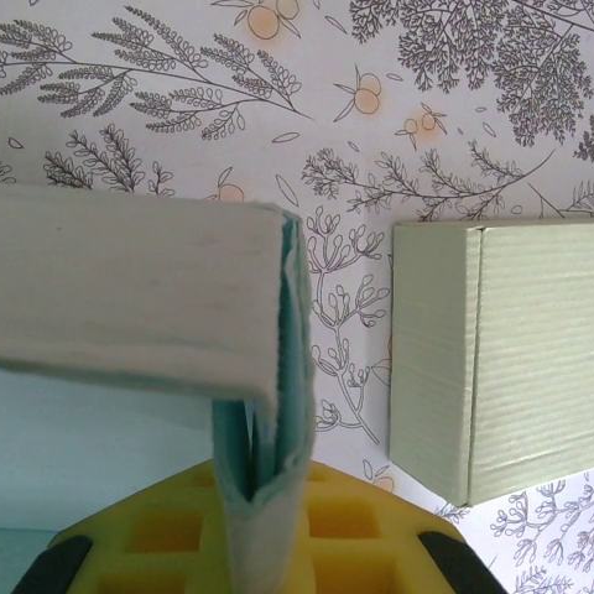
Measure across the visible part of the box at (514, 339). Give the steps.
Physical size ≈ 10.0 cm
Endpoints: (514, 222), (514, 490)
Size in the image = 490 - 222 = 268 px
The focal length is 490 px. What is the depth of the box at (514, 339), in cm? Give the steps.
Depth = focal length · physical size / size in the image = 490 · 10.0 / 268 = 18.3 cm
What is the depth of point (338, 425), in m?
0.198
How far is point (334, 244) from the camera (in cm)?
18.6
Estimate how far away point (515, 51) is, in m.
0.206
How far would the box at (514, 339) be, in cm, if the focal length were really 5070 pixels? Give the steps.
Depth = focal length · physical size / size in the image = 5070 · 10.0 / 268 = 189.2 cm
